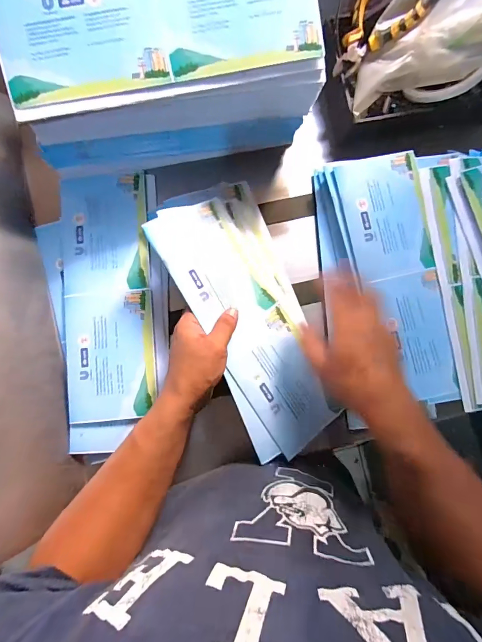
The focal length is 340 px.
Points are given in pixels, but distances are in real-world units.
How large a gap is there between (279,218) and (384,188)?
0.136 m

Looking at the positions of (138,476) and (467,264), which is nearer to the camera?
(138,476)

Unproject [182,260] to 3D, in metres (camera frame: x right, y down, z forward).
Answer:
(-0.065, -0.068, 0.384)

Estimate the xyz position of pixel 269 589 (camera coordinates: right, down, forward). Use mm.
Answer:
(18, 171, 224)

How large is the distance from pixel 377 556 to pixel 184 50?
18.69 inches

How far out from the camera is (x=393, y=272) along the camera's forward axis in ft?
1.398

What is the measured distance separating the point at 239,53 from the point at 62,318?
354mm

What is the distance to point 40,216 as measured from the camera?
17.37 inches

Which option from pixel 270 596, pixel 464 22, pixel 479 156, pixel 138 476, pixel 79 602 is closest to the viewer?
pixel 270 596

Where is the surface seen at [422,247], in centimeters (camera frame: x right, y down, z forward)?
(22.9, -9.3, 43.0)

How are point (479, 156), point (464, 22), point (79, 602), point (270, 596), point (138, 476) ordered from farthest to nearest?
point (479, 156)
point (464, 22)
point (138, 476)
point (79, 602)
point (270, 596)

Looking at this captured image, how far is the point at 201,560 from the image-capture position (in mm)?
247

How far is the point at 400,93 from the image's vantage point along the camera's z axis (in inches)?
18.13

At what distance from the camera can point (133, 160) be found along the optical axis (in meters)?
0.436

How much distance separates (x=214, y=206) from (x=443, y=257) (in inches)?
11.55

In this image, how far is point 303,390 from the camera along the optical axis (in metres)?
0.416

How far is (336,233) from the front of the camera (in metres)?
0.441

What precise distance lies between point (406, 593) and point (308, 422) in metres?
0.198

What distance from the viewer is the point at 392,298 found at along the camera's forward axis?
0.427 metres

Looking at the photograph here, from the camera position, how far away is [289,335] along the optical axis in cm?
42.8

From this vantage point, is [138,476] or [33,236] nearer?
[138,476]

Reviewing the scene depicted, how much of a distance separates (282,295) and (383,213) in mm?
163

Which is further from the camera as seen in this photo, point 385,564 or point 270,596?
point 385,564
